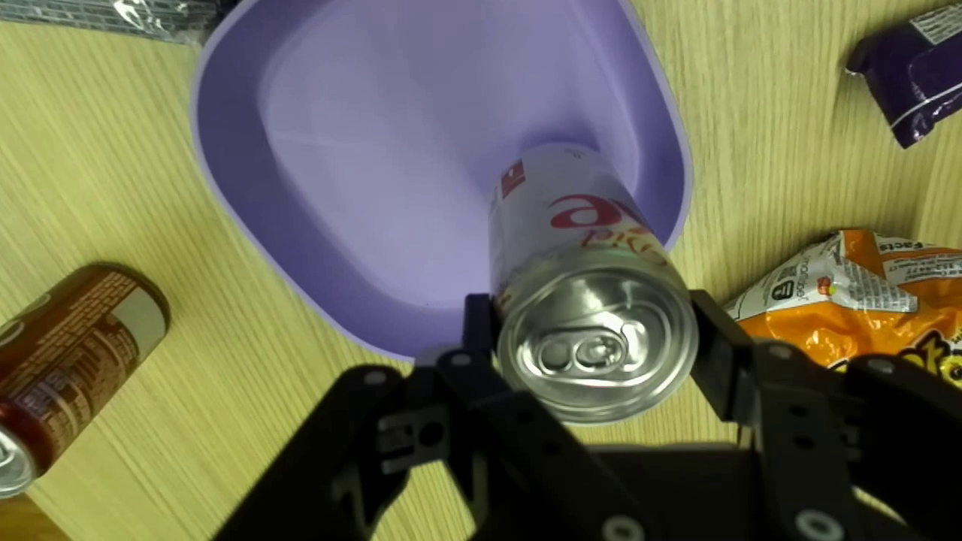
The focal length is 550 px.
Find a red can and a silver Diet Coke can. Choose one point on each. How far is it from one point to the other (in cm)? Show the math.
Red can: at (78, 340), depth ≈ 24.9 cm
Silver Diet Coke can: at (599, 327), depth ≈ 14.3 cm
Difference across the image ≈ 21.6 cm
Depth difference = 24.9 - 14.3 = 10.6 cm
Straight-line distance = sqrt(difference across the image^2 + depth difference^2) = sqrt(21.6^2 + 10.6^2) = 24.1 cm
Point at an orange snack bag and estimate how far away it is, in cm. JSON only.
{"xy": [860, 297], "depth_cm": 22.4}
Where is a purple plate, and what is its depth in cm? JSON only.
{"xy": [372, 104], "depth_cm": 24.1}
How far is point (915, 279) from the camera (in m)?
0.226
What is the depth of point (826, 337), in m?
0.235
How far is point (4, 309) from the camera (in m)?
0.316
